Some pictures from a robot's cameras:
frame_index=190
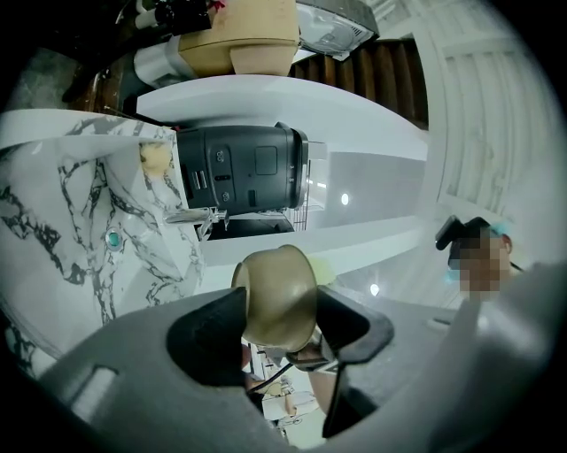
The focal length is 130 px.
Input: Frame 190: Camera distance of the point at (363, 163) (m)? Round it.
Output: 3.5 m
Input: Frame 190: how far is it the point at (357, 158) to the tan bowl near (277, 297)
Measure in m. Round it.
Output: 4.7 m
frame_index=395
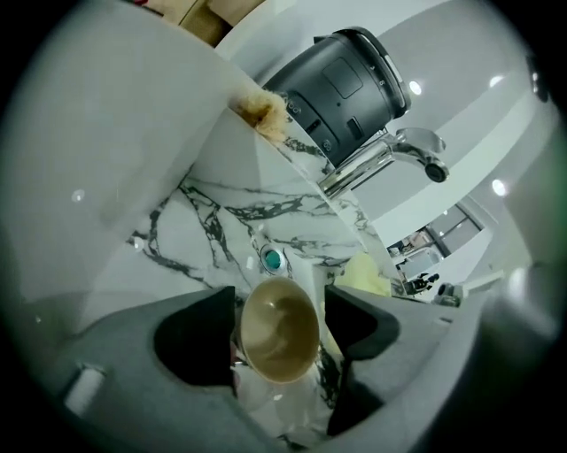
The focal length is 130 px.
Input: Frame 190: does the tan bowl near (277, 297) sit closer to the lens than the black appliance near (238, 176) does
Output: Yep
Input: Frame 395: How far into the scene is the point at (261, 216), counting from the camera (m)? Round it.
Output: 0.2 m
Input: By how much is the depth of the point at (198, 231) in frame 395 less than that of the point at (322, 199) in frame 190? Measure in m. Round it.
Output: 5.1 m
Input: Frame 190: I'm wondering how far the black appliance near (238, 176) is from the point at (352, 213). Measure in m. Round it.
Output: 4.6 m
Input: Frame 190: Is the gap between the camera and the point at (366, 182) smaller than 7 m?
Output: Yep
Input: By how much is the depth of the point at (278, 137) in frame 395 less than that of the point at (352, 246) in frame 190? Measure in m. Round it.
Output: 0.5 m
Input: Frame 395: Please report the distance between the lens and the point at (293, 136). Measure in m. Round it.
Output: 0.2 m
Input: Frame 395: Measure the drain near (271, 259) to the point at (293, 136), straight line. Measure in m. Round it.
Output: 0.2 m
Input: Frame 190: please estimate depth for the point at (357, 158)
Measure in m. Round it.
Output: 3.6 m
